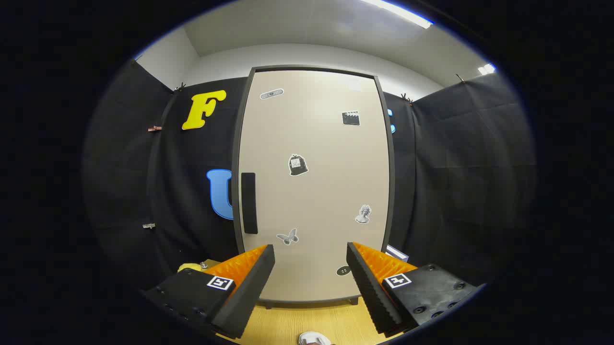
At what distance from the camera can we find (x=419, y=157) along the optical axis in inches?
34.66

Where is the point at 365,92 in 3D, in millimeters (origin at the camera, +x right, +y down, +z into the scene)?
(140, -254, 329)

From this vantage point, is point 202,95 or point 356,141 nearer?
point 356,141

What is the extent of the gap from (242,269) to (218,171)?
0.783m

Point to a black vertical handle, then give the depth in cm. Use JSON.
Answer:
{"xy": [249, 202], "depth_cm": 29.5}

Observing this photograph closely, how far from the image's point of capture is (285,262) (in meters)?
0.314

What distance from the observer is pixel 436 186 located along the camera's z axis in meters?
0.773

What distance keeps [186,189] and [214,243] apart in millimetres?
391

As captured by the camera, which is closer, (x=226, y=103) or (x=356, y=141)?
(x=356, y=141)

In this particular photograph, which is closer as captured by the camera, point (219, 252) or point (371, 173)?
point (371, 173)

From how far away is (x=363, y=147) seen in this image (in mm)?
329

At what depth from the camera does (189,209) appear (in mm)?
698

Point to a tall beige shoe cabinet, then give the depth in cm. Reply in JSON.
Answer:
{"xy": [314, 187], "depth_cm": 32.0}

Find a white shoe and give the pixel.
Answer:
(314, 339)

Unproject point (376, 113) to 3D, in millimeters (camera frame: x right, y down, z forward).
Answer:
(160, -185, 331)

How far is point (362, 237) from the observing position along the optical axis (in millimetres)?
331

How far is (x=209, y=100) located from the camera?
2.388ft

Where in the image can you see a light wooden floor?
[307, 321]

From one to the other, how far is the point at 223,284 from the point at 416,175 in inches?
44.15

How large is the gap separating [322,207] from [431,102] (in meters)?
1.148

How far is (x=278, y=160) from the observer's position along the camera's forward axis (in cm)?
31.2
